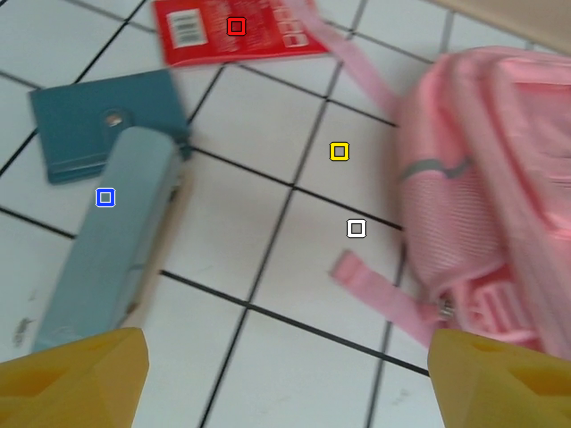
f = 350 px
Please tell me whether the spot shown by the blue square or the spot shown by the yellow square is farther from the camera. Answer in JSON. {"result": "spot shown by the yellow square"}
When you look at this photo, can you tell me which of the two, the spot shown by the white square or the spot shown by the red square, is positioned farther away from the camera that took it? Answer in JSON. {"result": "spot shown by the red square"}
